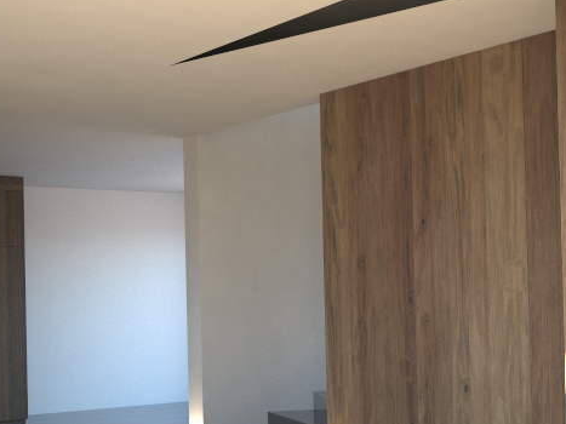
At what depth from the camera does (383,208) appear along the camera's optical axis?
22.6 ft

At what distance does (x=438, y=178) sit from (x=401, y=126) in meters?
0.47

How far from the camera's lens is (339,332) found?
720 centimetres

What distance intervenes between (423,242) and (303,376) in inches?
123

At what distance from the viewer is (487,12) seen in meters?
5.45

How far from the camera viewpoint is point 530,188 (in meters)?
5.91

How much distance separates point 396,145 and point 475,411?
174cm

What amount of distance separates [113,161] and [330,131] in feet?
12.8

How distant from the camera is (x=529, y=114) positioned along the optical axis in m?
5.94

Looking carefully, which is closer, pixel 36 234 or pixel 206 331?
pixel 206 331

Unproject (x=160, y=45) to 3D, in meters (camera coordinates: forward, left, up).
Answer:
(5.96, 0.67, 0.91)

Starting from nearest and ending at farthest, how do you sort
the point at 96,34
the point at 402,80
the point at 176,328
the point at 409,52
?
the point at 96,34, the point at 409,52, the point at 402,80, the point at 176,328

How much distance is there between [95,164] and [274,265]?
8.31ft

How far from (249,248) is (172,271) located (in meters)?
4.65

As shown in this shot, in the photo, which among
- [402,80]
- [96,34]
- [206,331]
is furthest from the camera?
[206,331]

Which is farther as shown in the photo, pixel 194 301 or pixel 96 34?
pixel 194 301

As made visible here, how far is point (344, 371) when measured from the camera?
7147 mm

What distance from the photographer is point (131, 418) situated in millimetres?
11841

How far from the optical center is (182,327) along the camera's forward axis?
13.8 m

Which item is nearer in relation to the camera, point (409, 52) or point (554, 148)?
point (554, 148)

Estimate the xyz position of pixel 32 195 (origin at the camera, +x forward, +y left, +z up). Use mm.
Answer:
(12751, 2970, 189)

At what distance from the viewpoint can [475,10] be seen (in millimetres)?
5393

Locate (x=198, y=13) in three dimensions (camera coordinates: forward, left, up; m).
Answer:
(5.34, 0.42, 0.97)
